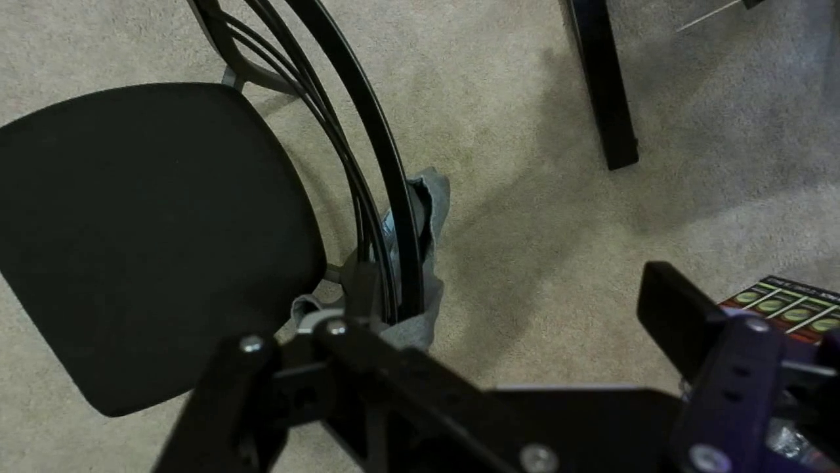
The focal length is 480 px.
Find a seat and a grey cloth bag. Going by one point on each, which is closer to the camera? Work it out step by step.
Seat: at (161, 247), depth ≈ 69.5 cm
Grey cloth bag: at (412, 332), depth ≈ 33.7 cm
Depths: 33.7 < 69.5
Answer: grey cloth bag
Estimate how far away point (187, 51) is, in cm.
110.7
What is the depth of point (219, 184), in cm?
69.9
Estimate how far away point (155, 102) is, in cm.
68.7
